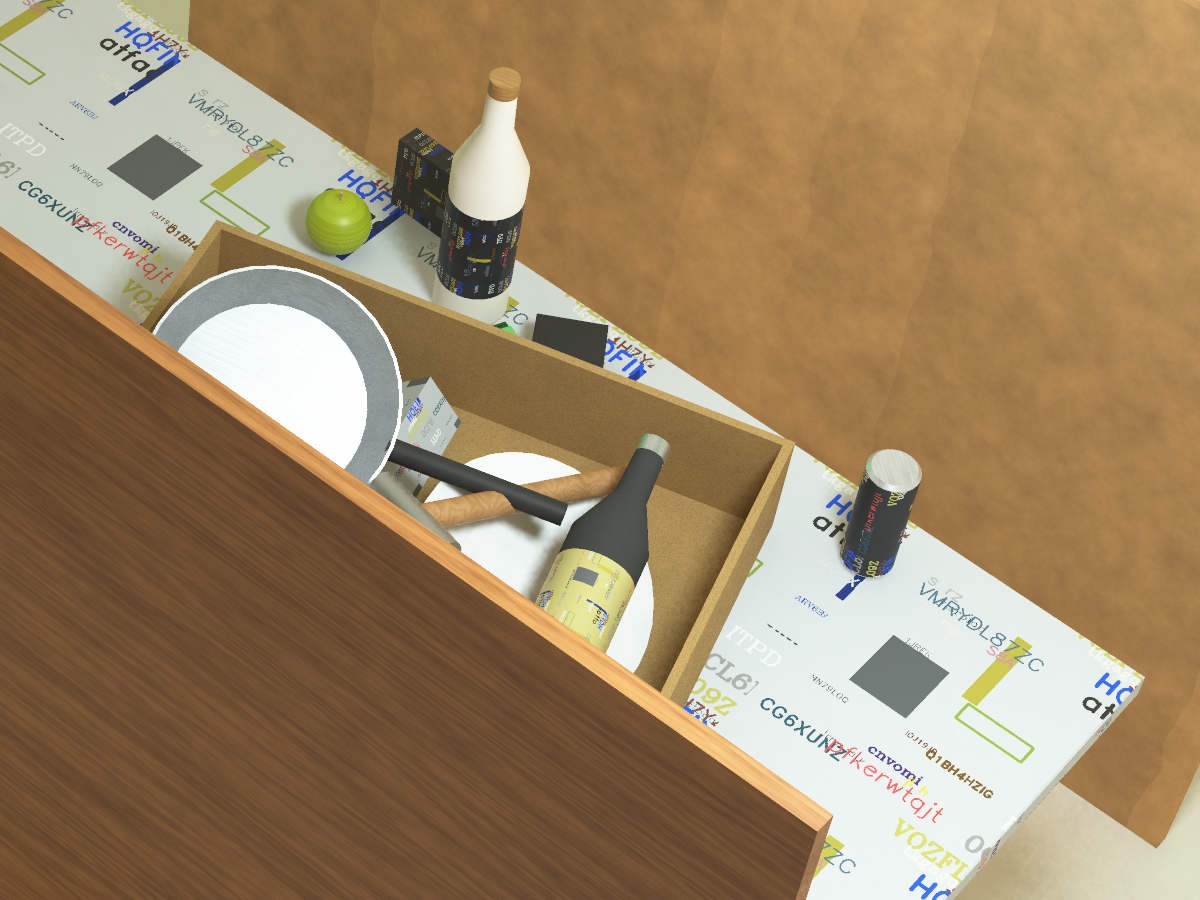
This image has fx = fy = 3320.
[request] Camera-to-can at x=880, y=513 range?
(A) 0.9 meters
(B) 1.7 meters
(C) 3.1 meters
[reply] (C)
[request] Work out how far the bottle at x=484, y=209 is from the camera's viewpoint.
(A) 5.5 meters
(B) 3.2 meters
[reply] (B)
[request] At what distance from the camera does point x=239, y=276 appear?
(A) 0.5 meters
(B) 0.9 meters
(C) 1.7 meters
(D) 3.0 meters
[reply] (D)
[request] camera to the box at x=422, y=179 distance pls
(A) 1.7 meters
(B) 0.9 meters
(C) 3.4 meters
(D) 6.6 meters
[reply] (C)
[request] Find the distance between the box at x=422, y=179 and the bottle at x=484, y=209.
(A) 0.2 meters
(B) 0.6 meters
(C) 1.2 meters
(D) 0.3 meters
[reply] (A)
[request] dist the can at x=880, y=513 to point x=239, y=276?
(A) 1.1 meters
(B) 0.4 meters
(C) 0.6 meters
[reply] (C)
